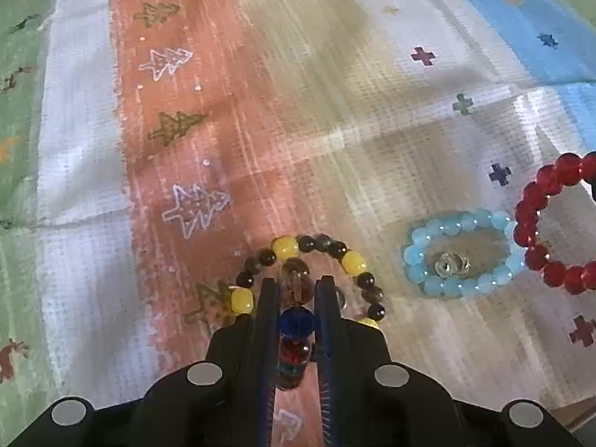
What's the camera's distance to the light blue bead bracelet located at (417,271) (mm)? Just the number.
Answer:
236
